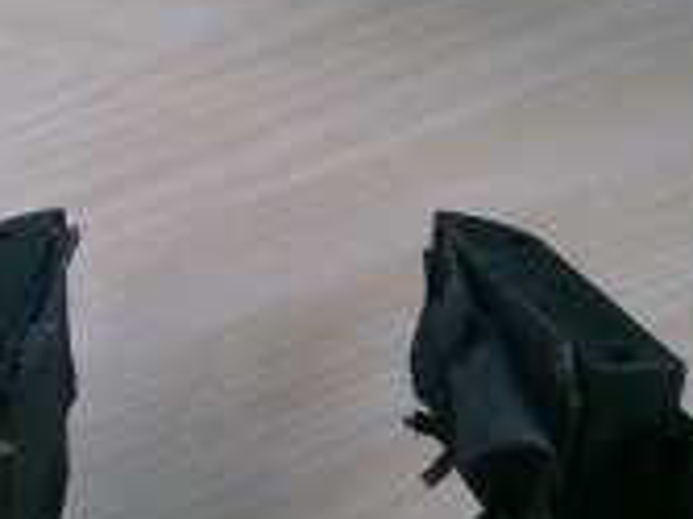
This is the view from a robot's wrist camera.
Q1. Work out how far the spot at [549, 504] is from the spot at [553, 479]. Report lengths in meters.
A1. ~0.002 meters

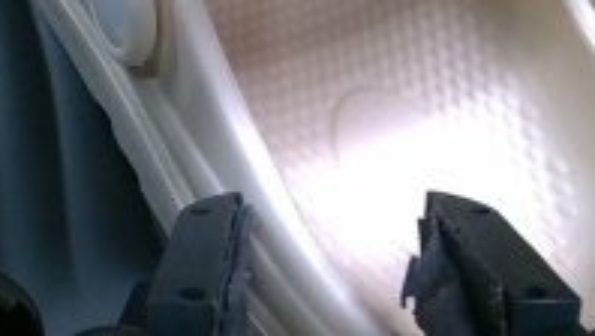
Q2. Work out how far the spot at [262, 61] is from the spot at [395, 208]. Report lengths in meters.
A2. ~0.045 meters

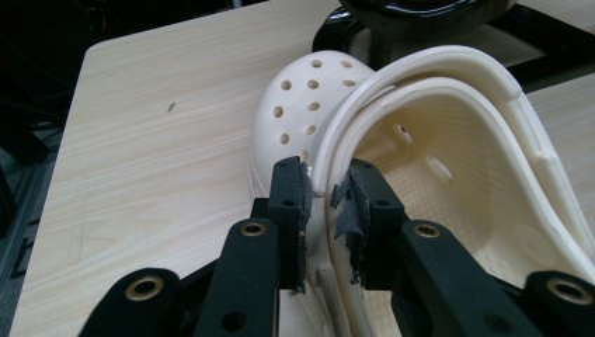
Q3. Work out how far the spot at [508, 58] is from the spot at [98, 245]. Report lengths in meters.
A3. ~0.416 meters

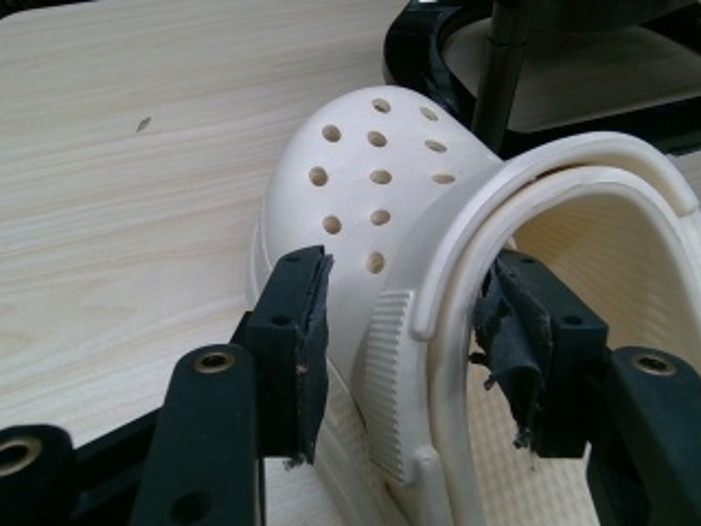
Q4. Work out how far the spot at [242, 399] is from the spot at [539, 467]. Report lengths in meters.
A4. ~0.133 meters

